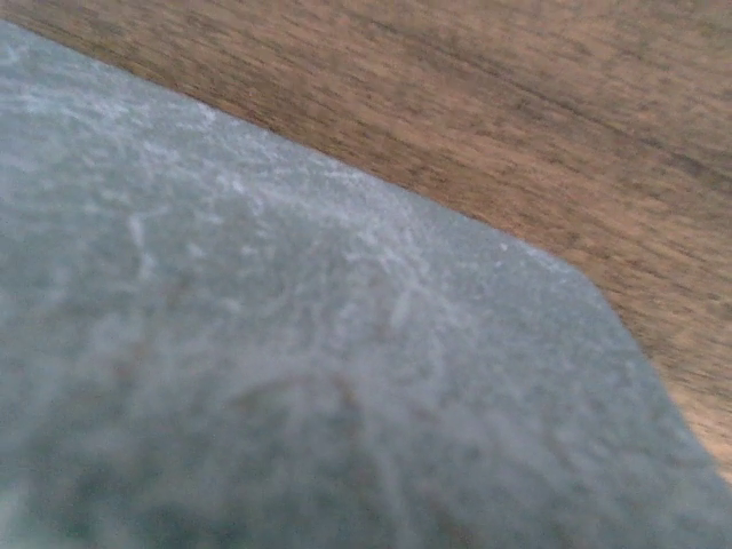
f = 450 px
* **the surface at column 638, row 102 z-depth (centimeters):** 7.8
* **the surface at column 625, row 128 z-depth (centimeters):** 7.9
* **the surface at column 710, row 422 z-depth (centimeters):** 8.7
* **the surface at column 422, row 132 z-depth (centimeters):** 8.8
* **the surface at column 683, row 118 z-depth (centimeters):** 7.7
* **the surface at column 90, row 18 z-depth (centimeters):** 9.9
